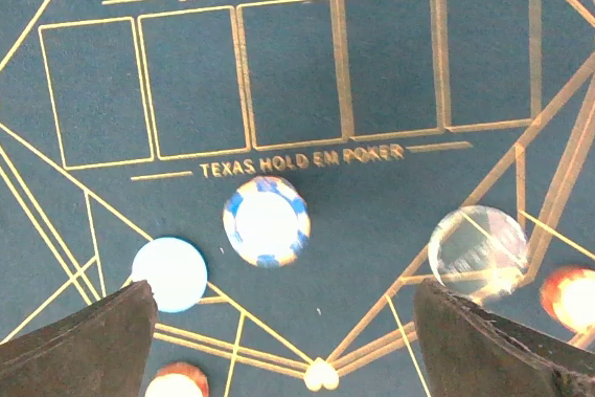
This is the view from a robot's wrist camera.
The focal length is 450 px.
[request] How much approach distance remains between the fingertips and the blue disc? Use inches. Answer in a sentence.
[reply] Along the gripper's pointing direction, the blue disc lies ahead of the fingertips by 3.6 inches.
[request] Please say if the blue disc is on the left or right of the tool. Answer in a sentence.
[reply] The lateral correction needed for the blue disc is to the left.
